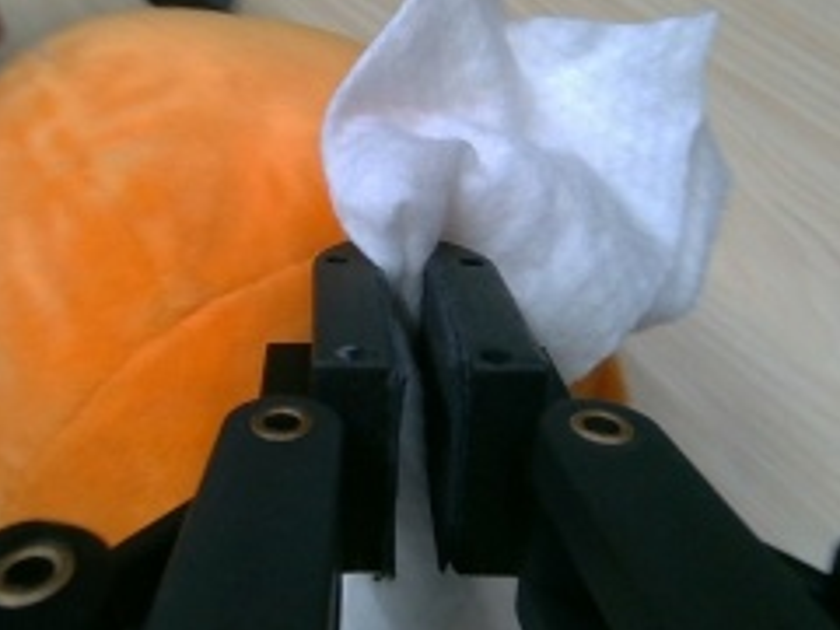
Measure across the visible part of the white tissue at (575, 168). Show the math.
Physical span ~ 5.5 cm
Endpoints: (357, 66), (712, 233)
Apparent span = sqrt((712 - 357)**2 + (233 - 66)**2) = 392 px
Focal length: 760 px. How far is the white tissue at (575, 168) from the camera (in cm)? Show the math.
Distance = focal length * physical span / apparent span = 760 * 5.5 / 392 = 10.7 cm
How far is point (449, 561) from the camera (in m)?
0.08
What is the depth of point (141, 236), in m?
0.12
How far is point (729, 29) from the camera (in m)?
0.24
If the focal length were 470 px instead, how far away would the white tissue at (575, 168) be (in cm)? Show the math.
Distance = focal length * physical span / apparent span = 470 * 5.5 / 392 = 6.6 cm
